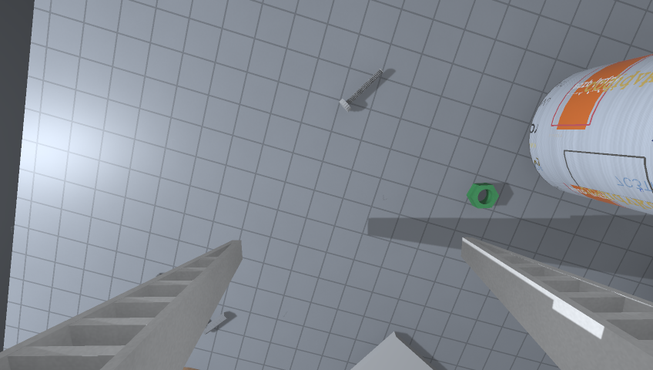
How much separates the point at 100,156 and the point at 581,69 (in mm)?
263

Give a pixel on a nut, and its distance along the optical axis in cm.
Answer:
(488,198), 16.0 cm

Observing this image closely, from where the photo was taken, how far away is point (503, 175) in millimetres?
161

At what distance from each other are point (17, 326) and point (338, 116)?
236 mm

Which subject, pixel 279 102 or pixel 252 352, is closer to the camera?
pixel 279 102

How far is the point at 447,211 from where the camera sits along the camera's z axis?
0.165 meters

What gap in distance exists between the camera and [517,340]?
0.181 metres

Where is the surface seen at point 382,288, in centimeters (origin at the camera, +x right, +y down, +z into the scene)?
(3.4, 6.3, 17.4)

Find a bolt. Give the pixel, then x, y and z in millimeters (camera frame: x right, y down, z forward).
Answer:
(360,90), at (18, -49, 148)

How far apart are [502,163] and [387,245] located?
0.079 metres

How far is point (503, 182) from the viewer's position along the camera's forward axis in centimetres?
16.2

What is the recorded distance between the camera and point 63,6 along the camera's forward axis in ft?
0.475

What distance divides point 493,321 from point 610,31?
0.172 meters

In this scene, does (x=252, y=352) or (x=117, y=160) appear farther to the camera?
(x=252, y=352)

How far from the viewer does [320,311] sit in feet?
0.582

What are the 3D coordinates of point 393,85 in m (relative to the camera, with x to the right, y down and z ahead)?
(0.036, -0.052, 0.152)

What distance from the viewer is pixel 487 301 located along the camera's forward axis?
176mm

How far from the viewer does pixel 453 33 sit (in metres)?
0.147
